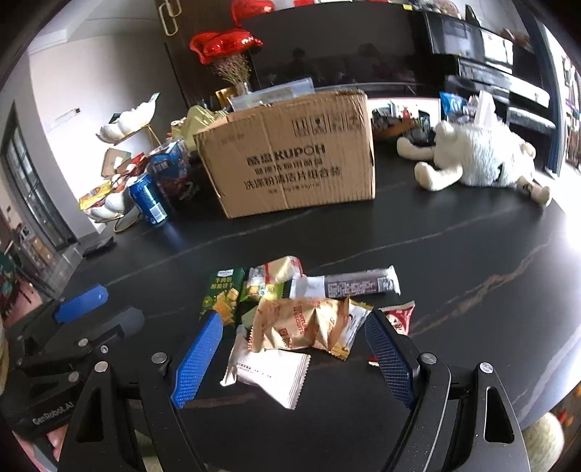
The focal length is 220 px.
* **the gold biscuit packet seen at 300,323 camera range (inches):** 7
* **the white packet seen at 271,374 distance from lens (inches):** 6
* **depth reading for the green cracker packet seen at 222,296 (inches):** 9
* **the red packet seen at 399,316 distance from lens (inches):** 7
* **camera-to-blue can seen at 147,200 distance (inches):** 15
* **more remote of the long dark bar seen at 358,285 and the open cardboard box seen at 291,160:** open cardboard box
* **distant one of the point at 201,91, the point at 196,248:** point at 201,91
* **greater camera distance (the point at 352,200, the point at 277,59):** point at 277,59
